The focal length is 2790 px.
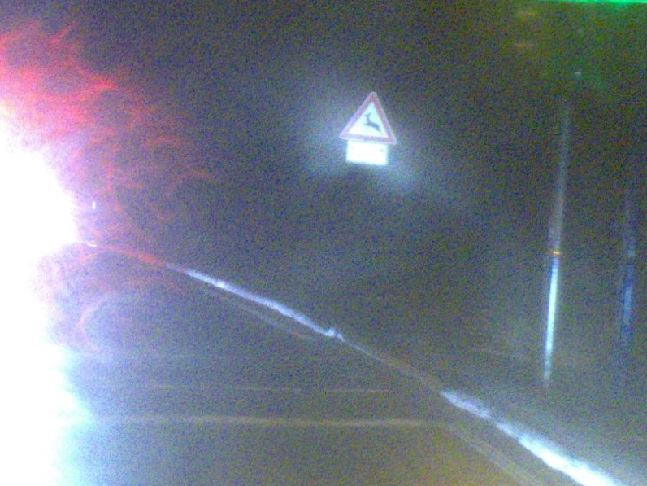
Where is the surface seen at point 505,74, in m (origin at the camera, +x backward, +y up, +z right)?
(-40.82, 2.45, 2.67)

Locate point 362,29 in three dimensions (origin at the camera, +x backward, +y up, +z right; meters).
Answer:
(-40.88, 3.11, 0.58)

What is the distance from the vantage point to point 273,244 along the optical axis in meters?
40.9

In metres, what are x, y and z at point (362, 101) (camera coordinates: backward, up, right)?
(-40.93, 2.06, 0.57)

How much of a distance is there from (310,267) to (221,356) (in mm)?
1845

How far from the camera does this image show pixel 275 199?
4096 centimetres

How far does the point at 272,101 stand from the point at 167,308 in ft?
11.1

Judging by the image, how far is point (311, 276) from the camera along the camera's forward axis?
4096 centimetres

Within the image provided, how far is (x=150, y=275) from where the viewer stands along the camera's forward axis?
135ft

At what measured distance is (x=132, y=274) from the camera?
40.8 m

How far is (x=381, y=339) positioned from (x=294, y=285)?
1.50 metres

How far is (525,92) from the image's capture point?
40.8 metres

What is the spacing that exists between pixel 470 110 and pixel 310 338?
13.4 feet

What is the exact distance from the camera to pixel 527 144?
40792 millimetres

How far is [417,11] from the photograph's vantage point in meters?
40.8

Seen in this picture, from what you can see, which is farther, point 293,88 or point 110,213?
point 110,213

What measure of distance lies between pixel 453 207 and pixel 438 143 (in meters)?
0.95

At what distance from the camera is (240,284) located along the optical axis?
134ft

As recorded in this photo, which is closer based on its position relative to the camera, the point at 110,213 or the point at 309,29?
the point at 309,29

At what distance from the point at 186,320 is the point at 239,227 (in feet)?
5.12
